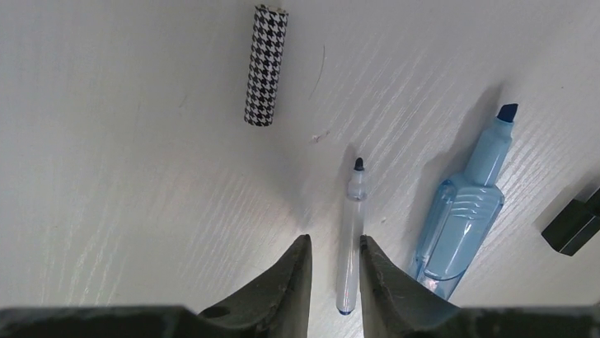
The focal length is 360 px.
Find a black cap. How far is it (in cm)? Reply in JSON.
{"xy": [580, 220], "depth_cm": 15.4}
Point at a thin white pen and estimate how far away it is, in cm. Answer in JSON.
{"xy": [353, 214], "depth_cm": 15.2}
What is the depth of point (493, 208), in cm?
14.1
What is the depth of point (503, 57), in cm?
11.8
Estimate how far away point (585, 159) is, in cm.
14.6
